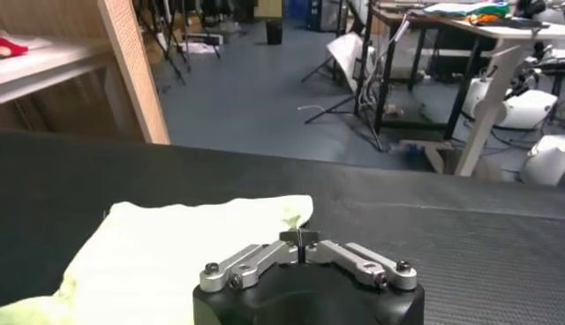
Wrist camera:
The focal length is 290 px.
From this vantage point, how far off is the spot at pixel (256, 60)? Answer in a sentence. I'd estimate 364 centimeters.
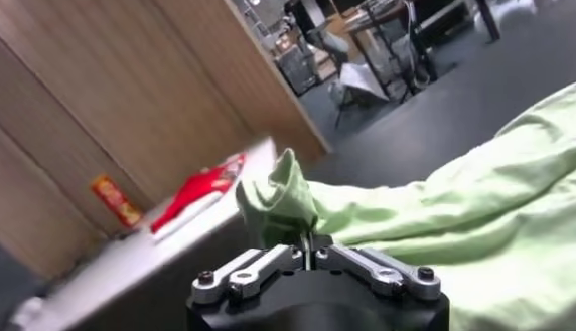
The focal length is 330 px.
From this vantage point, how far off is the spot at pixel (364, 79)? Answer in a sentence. I'd estimate 321 centimeters.
